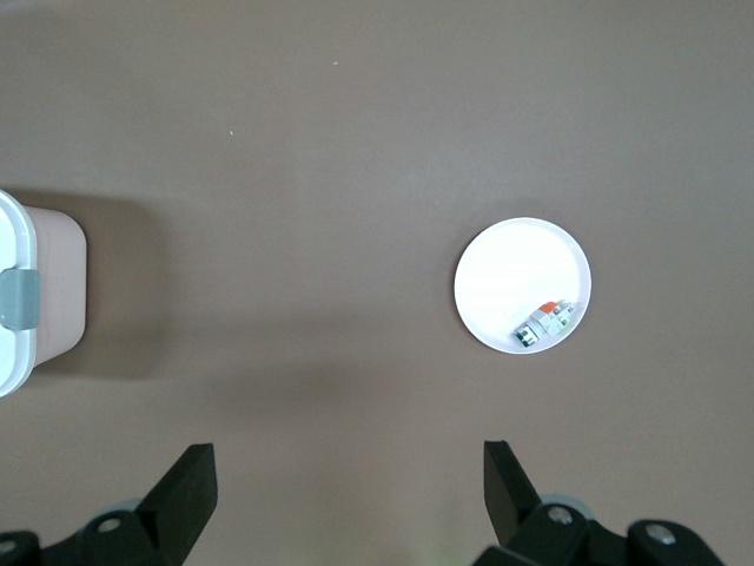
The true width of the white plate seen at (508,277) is 18.5 cm.
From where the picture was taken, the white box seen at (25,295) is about 48.2 cm away.
